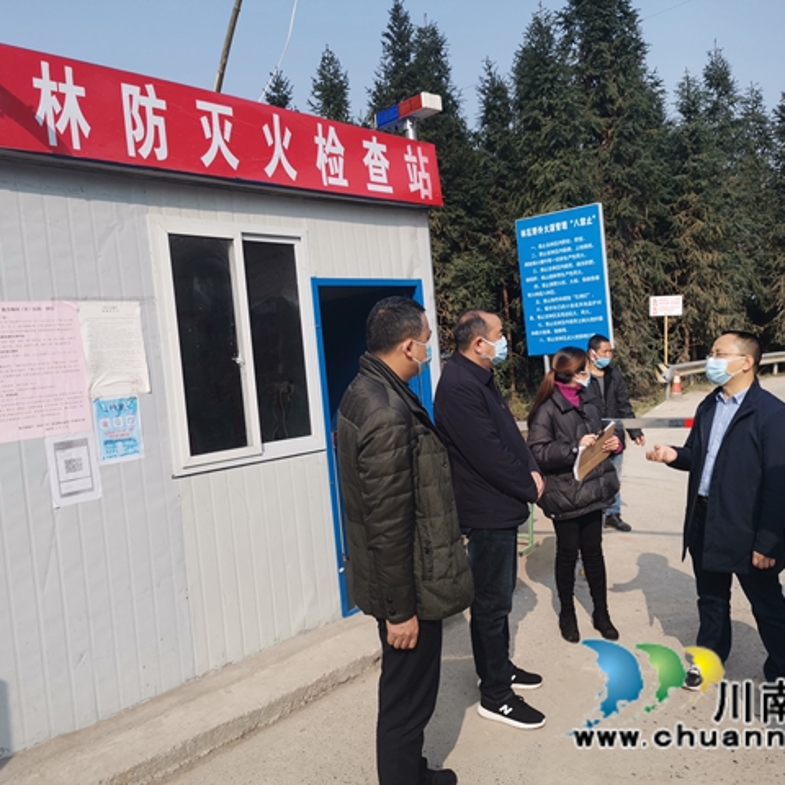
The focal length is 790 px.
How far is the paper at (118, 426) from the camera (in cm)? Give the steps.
Edge pixels: (115, 397), (122, 462)
True span ≈ 30.6 cm
Span in the image = √((122 − 115)² + (462 − 397)²) = 65 px
Distance = focal length × true span / span in the image = 790 × 30.6 / 65 = 371.9 cm
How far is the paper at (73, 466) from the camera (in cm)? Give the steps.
Edge pixels: (69, 436), (78, 503)
True span ≈ 30.2 cm
Span in the image = √((78 − 69)² + (503 − 436)²) = 68 px
Distance = focal length × true span / span in the image = 790 × 30.2 / 68 = 350.9 cm
